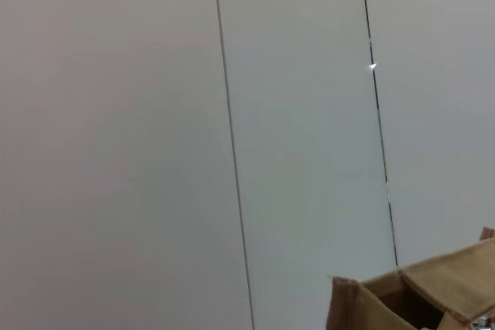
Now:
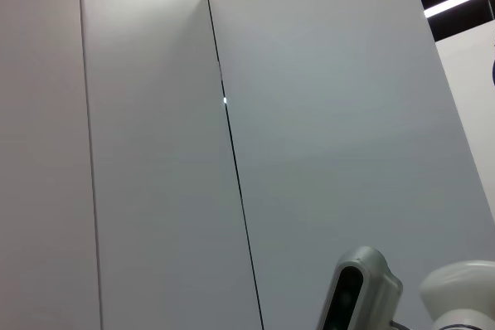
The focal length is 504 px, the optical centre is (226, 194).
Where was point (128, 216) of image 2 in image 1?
[255, 10]
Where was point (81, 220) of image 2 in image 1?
[212, 11]
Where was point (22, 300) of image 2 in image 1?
[169, 80]
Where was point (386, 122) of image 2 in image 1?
out of view
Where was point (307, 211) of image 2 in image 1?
[444, 7]
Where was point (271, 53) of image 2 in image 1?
out of view
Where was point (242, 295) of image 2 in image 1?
[367, 99]
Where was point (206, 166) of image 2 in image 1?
out of view
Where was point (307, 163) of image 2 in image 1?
out of view
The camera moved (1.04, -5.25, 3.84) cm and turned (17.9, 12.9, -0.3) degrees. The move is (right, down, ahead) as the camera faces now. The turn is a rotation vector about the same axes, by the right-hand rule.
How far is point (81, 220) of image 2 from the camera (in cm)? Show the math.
In image 1: (212, 11)
Lens distortion: small
Corrected for the turn = (212, 11) rotated by (-17.9, -12.9, 0.3) degrees = (100, 173)
Parallax in y = 173 − 220 = -47 px
Pixels from centre = 173 − 194 = -21 px
Depth = (focal length × move down − pixels from centre × move ahead) / parallax = (504 × (-5.25) − (-21) × 3.84) / (-47) = (-2646 − (-80.64)) / (-47) = -2565.36 / (-47) = 54.6 cm
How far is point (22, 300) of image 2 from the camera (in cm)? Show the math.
In image 1: (169, 80)
Lens distortion: small
Corrected for the turn = (169, 80) rotated by (-17.9, -12.9, 0.3) degrees = (51, 238)
Parallax in y = 238 − 300 = -62 px
Pixels from centre = 238 − 194 = 44 px
Depth = (focal length × move down − pixels from centre × move ahead) / parallax = (504 × (-5.25) − 44 × 3.84) / (-62) = (-2646 − 168.96) / (-62) = -2814.96 / (-62) = 45.4 cm
